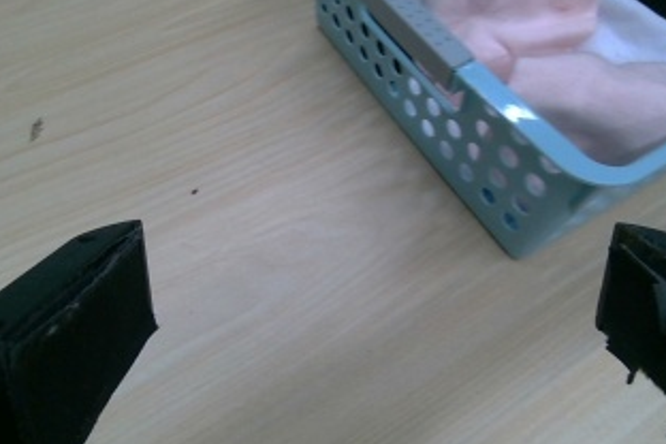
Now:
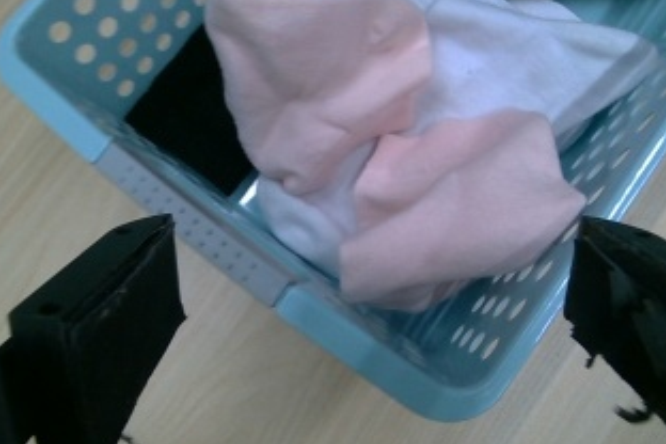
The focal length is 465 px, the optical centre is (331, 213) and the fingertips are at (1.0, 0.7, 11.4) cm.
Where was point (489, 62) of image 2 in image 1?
[635, 54]
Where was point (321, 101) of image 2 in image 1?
[499, 21]
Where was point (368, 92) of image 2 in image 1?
[537, 29]
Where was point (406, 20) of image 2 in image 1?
out of view
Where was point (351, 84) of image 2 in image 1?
[527, 20]
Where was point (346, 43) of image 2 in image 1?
out of view
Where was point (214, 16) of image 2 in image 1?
out of view
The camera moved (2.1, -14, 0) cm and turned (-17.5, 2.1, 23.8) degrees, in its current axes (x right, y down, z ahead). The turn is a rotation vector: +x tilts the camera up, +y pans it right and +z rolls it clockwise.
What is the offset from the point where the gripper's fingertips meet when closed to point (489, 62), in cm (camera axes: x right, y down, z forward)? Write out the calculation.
Same point in image 1: (635, 54)
Lens distortion: small
Without the rotation = (635, 54) rotated by (17.5, -2.1, -23.8) degrees = (536, -258)
Parallax in y = -258 − 62 = -320 px
Pixels from centre = -258 − 213 = -471 px
Depth = (focal length × move down − pixels from centre × move ahead) ÷ parallax = (465 × (-14) − (-471) × 0) ÷ (-320) = (-6510 − 0) ÷ (-320) = -6510 ÷ (-320) = 20.3 cm
Right of the camera = (x − centre x) × depth ÷ focal length = (489 − 331) × 20.3 ÷ 465 = 6.9 cm
Down from the camera = (y − centre y) × depth ÷ focal length = (62 − 213) × 20.3 ÷ 465 = -6.6 cm
Offset = (right, down, depth) − fingertips = (6.9, -6.6, 20.3) − (1.0, 0.7, 11.4) = (5.9, -7.3, 8.9) cm
Between the fingers? no
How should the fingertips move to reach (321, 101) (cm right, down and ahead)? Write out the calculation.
Same point in image 1: (499, 21)
Lens distortion: small
Without the rotation = (499, 21) rotated by (17.5, -2.1, -23.8) degrees = (372, -234)
Parallax in y = -234 − 101 = -335 px
Pixels from centre = -234 − 213 = -447 px
Depth = (focal length × move down − pixels from centre × move ahead) ÷ parallax = (465 × (-14) − (-447) × 0) ÷ (-335) = (-6510 − 0) ÷ (-335) = -6510 ÷ (-335) = 19.4 cm
Right of the camera = (x − centre x) × depth ÷ focal length = (321 − 331) × 19.4 ÷ 465 = -0.4 cm
Down from the camera = (y − centre y) × depth ÷ focal length = (101 − 213) × 19.4 ÷ 465 = -4.7 cm
Offset = (right, down, depth) − fingertips = (-0.4, -4.7, 19.4) − (1.0, 0.7, 11.4) = (-1.4, -5.4, 8.0) cm
Between the fingers? no
